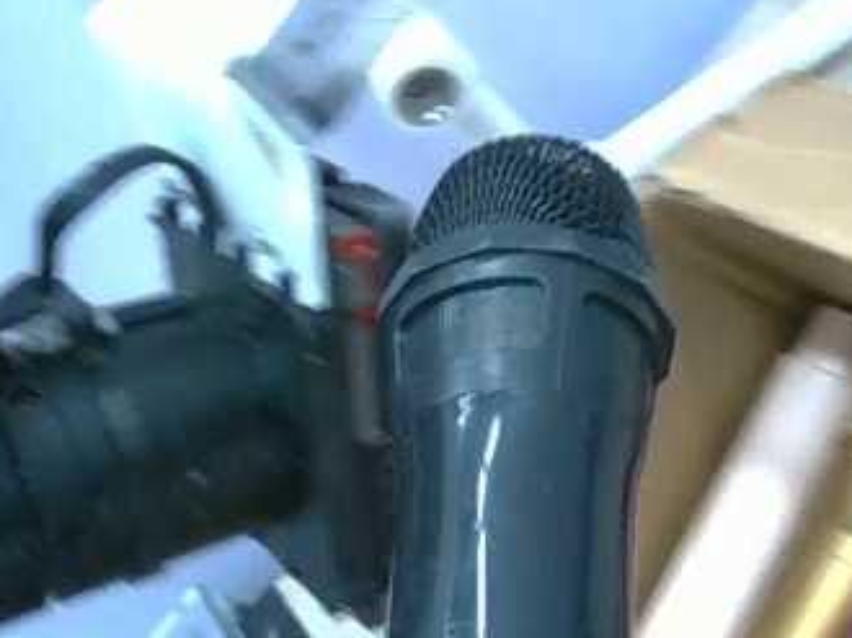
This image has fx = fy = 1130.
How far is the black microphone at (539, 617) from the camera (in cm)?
13.7
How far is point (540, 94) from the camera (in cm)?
57.9
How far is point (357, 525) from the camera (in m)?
0.249
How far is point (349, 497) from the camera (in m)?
0.245
